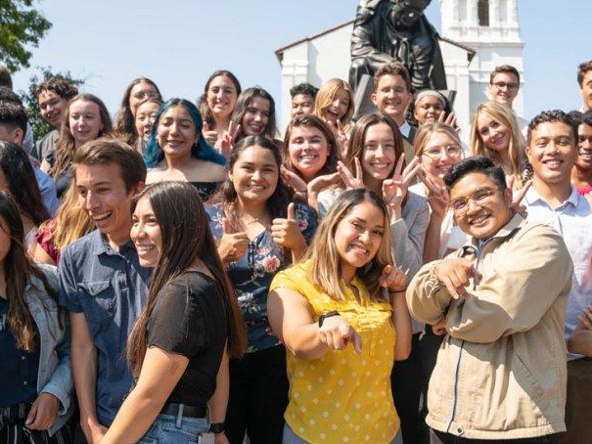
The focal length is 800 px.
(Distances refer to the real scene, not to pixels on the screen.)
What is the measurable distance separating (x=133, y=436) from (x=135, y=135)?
13.4 ft

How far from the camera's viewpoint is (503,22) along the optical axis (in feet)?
197

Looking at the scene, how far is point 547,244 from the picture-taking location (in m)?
3.27

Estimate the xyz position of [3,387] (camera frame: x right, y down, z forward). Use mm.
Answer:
(-1239, 705, 3519)

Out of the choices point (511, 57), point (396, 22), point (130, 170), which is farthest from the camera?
point (511, 57)

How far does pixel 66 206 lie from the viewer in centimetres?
429

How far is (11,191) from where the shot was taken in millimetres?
4689

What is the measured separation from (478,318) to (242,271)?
1262 millimetres

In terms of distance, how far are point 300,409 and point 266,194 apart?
3.88 feet

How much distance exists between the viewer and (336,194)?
14.8 feet

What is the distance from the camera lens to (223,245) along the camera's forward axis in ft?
12.3

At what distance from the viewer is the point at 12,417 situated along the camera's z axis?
352 cm

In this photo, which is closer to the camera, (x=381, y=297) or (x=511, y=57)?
(x=381, y=297)

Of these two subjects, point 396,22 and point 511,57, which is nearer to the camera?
point 396,22

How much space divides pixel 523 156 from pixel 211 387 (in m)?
2.94

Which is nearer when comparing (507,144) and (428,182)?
(428,182)

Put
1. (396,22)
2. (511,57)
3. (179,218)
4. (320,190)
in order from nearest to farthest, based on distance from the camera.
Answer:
(179,218)
(320,190)
(396,22)
(511,57)

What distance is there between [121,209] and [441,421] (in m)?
1.72

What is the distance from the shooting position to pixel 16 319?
139 inches

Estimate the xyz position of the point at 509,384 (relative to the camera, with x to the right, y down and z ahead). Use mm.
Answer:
(878, 672, 3234)

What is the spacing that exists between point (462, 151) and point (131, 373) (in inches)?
104

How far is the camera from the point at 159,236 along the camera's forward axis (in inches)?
130

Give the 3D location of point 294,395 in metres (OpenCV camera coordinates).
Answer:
(-0.01, 0.77, 3.54)
